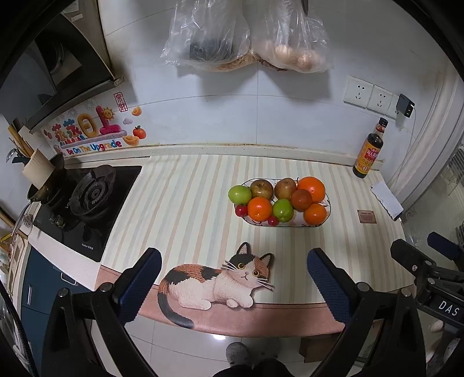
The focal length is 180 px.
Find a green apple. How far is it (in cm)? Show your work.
Location: (239, 194)
Endpoints: (228, 194), (251, 194)
Size in the image = 251 - 228 = 23 px
Physical size ≈ 6.0 cm
Distance = focal length · physical size / size in the image = 180 · 6.0 / 23 = 47.0 cm
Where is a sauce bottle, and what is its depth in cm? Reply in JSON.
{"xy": [373, 144], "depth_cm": 43.4}
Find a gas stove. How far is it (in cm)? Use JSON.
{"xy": [94, 215], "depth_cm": 49.6}
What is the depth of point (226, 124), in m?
0.549
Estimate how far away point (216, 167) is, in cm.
60.7
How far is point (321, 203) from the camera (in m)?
0.479
